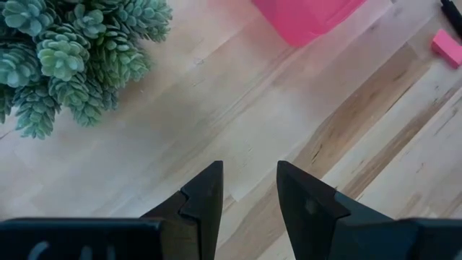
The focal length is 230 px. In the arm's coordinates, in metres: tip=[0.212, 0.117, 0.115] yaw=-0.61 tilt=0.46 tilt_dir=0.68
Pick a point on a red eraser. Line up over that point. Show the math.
Red eraser: at (446, 47)
Spot straight below the gripper: (225, 163)
Offset right in the picture ≈ 0.272 m
Offset up in the picture ≈ 0.139 m
Picture right, in the arm's axes = (cos(yaw), sin(yaw)) = (cos(-0.61), sin(-0.61)) = (0.820, -0.573)
Picture up, in the arm's axes = (-sin(yaw), cos(yaw)) = (0.573, 0.820)
Move = offset right × picture right + offset up × picture up = 0.272 × (0.820, -0.573) + 0.139 × (0.573, 0.820) = (0.303, -0.042) m
New position = tip + move = (0.212, 0.117) + (0.303, -0.042) = (0.515, 0.075) m
Distance to move = √(0.303² + (-0.042)²) = 0.306 m
Lined up to begin with (within 0.02 m)? 0.306 ≥ 0.02, so no
